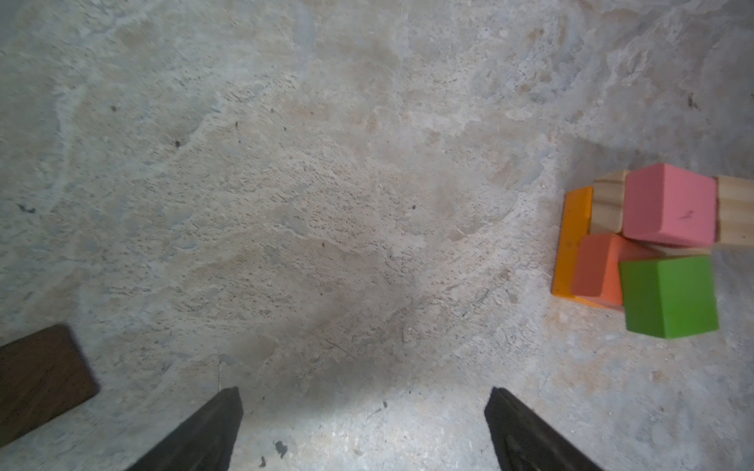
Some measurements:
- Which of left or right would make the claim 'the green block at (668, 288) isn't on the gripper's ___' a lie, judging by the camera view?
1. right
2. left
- 1
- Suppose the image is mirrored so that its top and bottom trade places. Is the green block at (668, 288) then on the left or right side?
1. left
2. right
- 2
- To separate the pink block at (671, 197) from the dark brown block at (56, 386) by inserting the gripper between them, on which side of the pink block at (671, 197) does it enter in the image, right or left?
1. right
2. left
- 2
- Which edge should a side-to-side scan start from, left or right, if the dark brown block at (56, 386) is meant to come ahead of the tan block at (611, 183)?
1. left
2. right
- 1
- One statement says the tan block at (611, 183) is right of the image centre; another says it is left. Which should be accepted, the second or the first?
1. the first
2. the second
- 1
